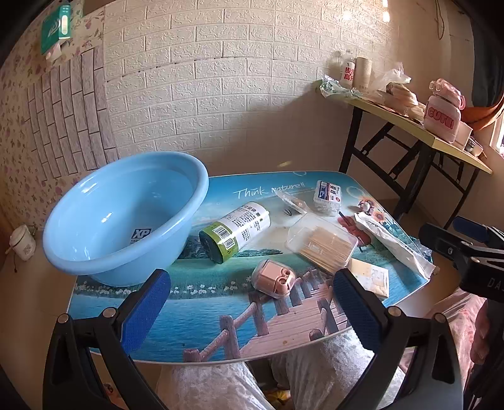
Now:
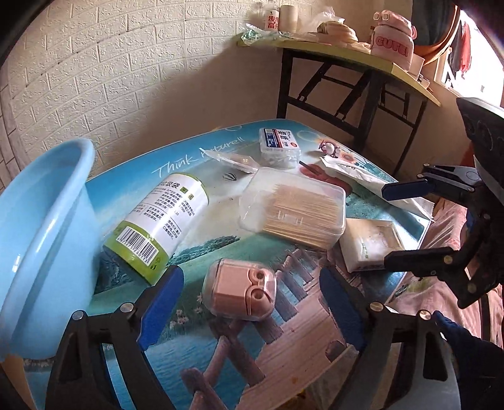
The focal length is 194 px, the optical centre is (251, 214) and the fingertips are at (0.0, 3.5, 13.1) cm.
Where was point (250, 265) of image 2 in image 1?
[284, 266]
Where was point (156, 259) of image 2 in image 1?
[232, 248]
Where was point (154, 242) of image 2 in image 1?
[234, 238]
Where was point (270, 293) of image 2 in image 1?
[289, 284]
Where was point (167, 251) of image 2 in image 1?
[239, 246]
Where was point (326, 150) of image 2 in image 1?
[362, 208]
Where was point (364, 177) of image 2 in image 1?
[382, 234]
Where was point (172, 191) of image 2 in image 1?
[251, 213]
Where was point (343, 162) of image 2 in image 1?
[371, 220]
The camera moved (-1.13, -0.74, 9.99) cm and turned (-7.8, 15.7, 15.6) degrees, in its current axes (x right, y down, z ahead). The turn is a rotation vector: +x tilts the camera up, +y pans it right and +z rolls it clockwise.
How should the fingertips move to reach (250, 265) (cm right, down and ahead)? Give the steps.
In image 1: (284, 266)
Lens distortion: small
With the camera's turn undone = (284, 266) rotated by (7.8, -15.7, -15.6) degrees = (240, 235)
Shift in y = 235 - 265 = -30 px
Pixels from centre = 235 - 214 = 21 px
Depth = (focal length · move down - pixels from centre · move ahead) / shift = (194 · (-0.74) - 21 · 9.99) / (-30) = (-143.56 - 209.79) / (-30) = -353.35 / (-30) = 11.8 cm
Right of the camera = (x - centre x) · depth / focal length = (250 - 251) · 11.8 / 194 = -0.1 cm
Down from the camera = (y - centre y) · depth / focal length = (265 - 214) · 11.8 / 194 = 3.1 cm
From the fingertips = (right, down, depth) - fingertips = (-0.1, 3.1, 11.8) - (0.0, 3.5, 13.1) = (-0.1, -0.4, -1.3) cm
Is that point where the fingertips would close? yes
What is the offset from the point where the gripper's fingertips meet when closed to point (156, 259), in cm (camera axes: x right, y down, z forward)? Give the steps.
In image 1: (232, 248)
Lens distortion: too large to triangulate
Estimated depth ≈ 11.8 cm
Right of the camera ≈ -6.4 cm
Down from the camera ≈ 3.1 cm
From the fingertips = (right, down, depth) - fingertips = (-6.4, 3.1, 11.8) - (0.0, 3.5, 13.1) = (-6.4, -0.4, -1.3) cm
Is that point where the fingertips would close? no
